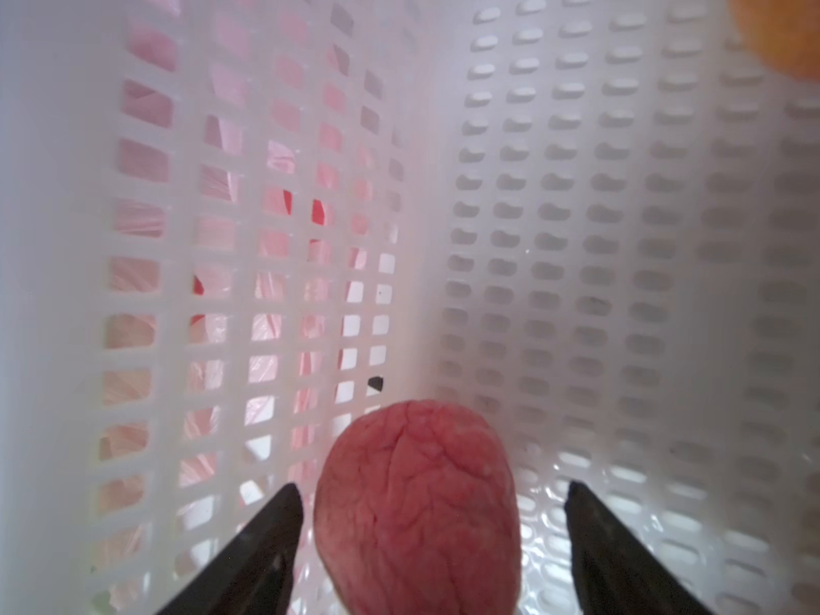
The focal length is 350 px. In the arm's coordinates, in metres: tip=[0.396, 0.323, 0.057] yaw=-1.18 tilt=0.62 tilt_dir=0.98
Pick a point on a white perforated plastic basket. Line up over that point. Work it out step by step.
White perforated plastic basket: at (632, 219)
Where the gripper would land: (433, 500)
Offset right in the picture ≈ 0.054 m
Offset up in the picture ≈ 0.077 m
Picture right, in the arm's axes = (cos(yaw), sin(yaw)) = (cos(-1.18), sin(-1.18)) = (0.381, -0.925)
Picture up, in the arm's axes = (-sin(yaw), cos(yaw)) = (0.925, 0.381)
Move = offset right × picture right + offset up × picture up = 0.054 × (0.381, -0.925) + 0.077 × (0.925, 0.381) = (0.092, -0.021) m
Goal = tip + move = (0.396, 0.323) + (0.092, -0.021) = (0.488, 0.302) m
Distance to move = √(0.092² + (-0.021)²) = 0.094 m
Already lined up (within 0.02 m)? 0.094 ≥ 0.02, so no
